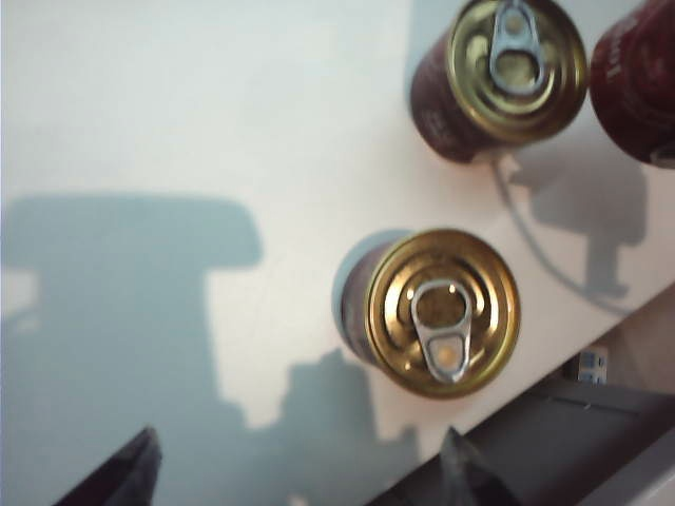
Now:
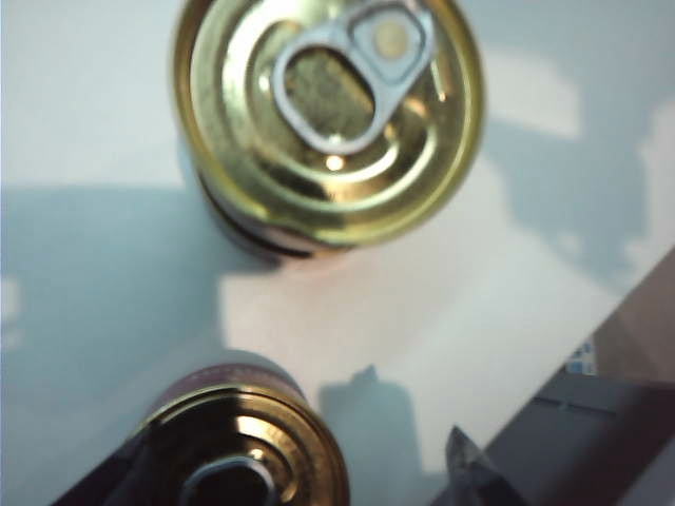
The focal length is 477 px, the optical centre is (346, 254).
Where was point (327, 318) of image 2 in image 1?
[487, 224]
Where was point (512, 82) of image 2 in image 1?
hidden
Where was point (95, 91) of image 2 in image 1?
[358, 30]
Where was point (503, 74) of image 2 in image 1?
hidden
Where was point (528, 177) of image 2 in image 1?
hidden
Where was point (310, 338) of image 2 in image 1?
hidden
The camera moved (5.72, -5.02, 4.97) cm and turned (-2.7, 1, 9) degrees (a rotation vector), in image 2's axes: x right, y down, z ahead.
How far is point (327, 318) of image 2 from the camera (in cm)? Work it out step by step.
In image 1: (487, 224)
Lens distortion: small
With the camera's turn undone = (487, 224) rotated by (2.7, -1, -9) degrees = (471, 181)
Disparity in x = 471 - 327 = 144 px
Pixels from centre = 471 - 346 = 125 px
Depth = (focal length × move right - pixels from centre × move ahead) / disparity = (477 × 5.72 - 125 × 4.97) / 144 = (2728.44 - 621.25) / 144 = 2107.19 / 144 = 14.6 cm
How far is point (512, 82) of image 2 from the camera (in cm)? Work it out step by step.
In image 1: hidden, so can't triangulate
Depth ≈ 16.8 cm
